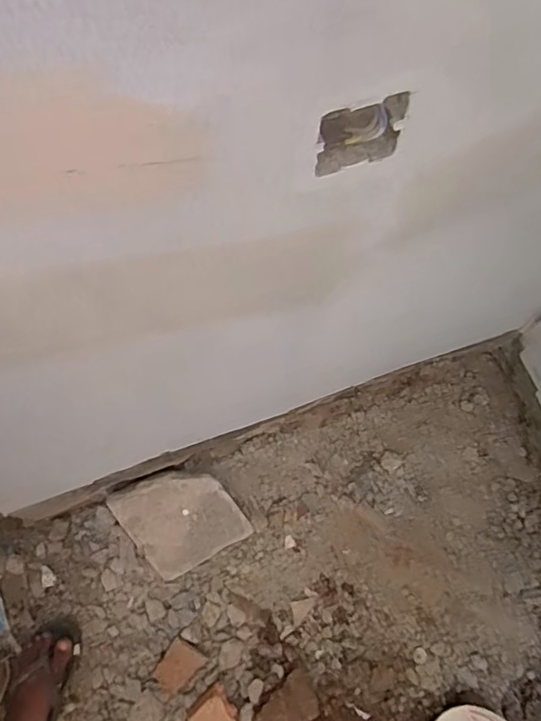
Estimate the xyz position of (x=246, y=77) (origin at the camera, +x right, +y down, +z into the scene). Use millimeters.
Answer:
(-13, -157, 310)

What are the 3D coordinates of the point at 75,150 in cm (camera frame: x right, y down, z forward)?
(-11.1, -12.0, 32.0)

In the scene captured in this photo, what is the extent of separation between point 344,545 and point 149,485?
42.4 centimetres

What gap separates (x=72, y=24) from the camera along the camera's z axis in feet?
0.84

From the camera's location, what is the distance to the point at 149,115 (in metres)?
0.31

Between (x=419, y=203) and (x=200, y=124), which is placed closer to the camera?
(x=200, y=124)

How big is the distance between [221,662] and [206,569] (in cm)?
16.9

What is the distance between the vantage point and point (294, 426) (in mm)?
1207

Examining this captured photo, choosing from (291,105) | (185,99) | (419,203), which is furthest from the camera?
(419,203)

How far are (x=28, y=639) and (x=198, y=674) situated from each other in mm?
331

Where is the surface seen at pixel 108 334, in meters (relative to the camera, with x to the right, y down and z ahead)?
(-0.154, -0.024, 0.534)

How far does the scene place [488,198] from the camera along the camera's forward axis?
1.858 ft

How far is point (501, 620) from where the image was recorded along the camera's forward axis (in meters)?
1.13

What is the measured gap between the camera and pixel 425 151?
44.1cm

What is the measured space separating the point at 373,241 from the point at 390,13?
0.26 meters

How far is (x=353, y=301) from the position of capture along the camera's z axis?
658 millimetres

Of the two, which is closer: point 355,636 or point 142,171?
point 142,171

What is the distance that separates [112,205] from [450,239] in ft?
1.31

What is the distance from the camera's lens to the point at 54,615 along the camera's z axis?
3.509 feet

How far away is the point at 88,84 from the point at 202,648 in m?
1.04

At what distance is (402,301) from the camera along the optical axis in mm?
733

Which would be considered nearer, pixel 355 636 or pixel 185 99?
pixel 185 99

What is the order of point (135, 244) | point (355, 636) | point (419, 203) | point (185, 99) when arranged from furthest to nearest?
point (355, 636), point (419, 203), point (135, 244), point (185, 99)
